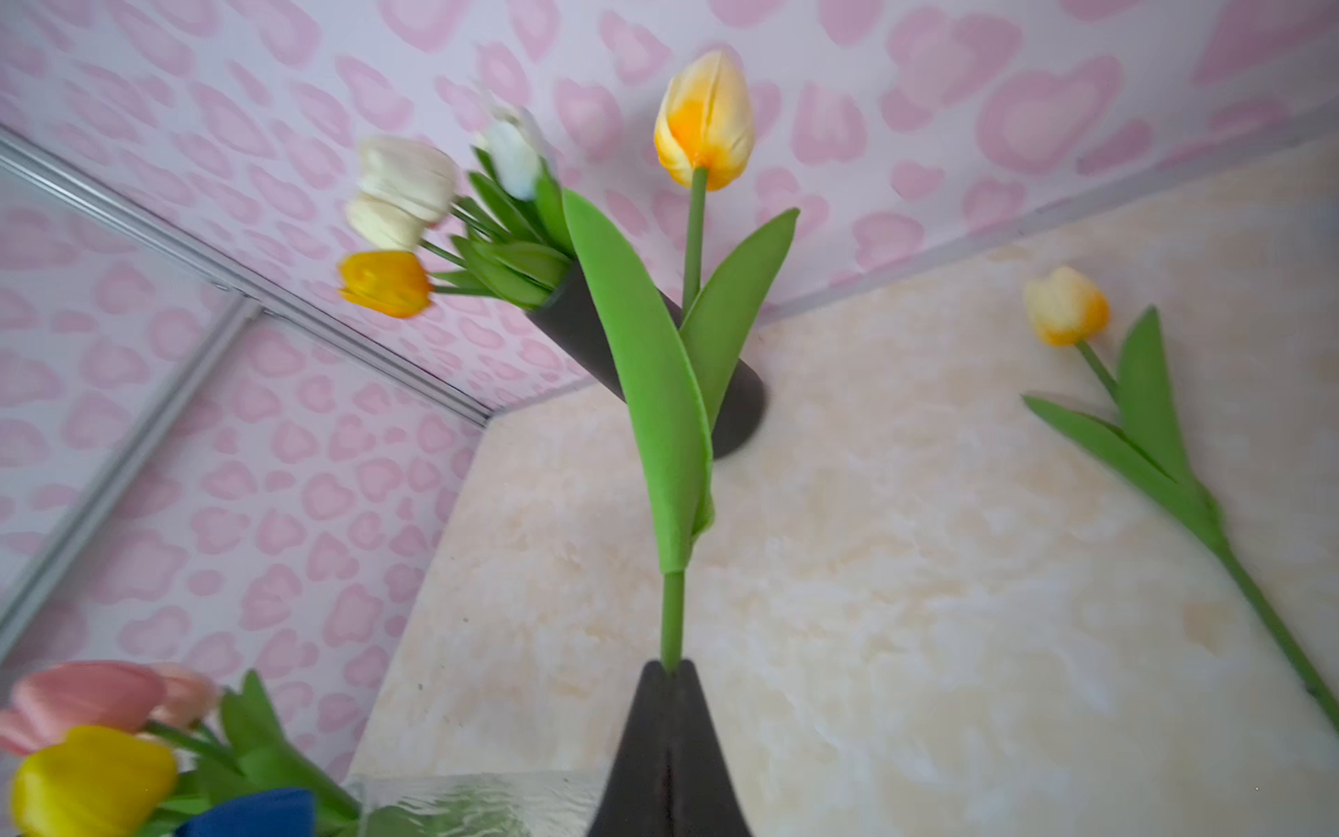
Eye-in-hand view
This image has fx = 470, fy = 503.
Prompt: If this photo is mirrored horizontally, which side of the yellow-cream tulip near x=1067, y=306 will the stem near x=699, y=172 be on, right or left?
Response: Right

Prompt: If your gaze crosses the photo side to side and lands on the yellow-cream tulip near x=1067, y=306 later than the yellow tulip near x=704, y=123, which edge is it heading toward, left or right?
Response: Right

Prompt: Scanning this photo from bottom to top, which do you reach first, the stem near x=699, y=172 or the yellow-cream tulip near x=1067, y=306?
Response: The yellow-cream tulip

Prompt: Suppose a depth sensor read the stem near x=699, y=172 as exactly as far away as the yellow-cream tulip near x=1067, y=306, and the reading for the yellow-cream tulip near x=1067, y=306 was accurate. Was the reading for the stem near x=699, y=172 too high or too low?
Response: Too high

